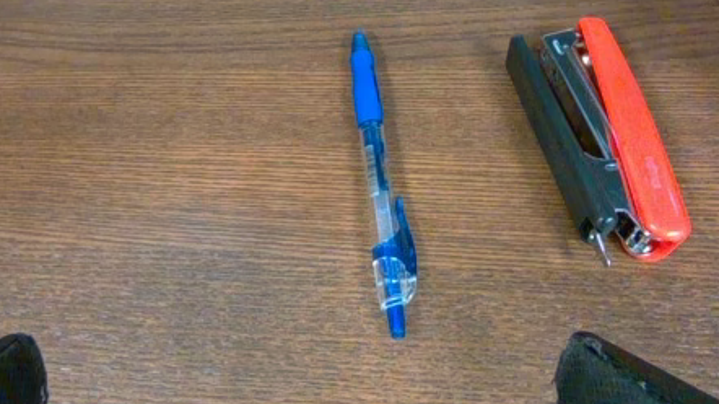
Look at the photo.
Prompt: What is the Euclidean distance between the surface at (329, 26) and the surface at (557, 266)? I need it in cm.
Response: about 15.6 cm

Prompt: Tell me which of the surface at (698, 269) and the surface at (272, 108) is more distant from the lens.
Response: the surface at (272, 108)

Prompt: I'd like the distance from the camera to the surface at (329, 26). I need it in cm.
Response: about 26.5 cm

